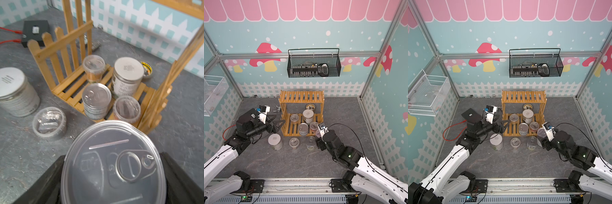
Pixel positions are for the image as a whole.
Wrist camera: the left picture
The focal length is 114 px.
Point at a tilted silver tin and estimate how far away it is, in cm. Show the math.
Pixel: (113, 164)
Edge pixels: (64, 162), (161, 162)
Span in the image = 161 - 64 = 97 px
Actual span ~ 7.0 cm
Distance = focal length * actual span / span in the image = 114 * 7.0 / 97 = 8.2 cm
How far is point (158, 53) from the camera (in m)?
0.60
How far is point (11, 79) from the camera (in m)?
0.27
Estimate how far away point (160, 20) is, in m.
0.50
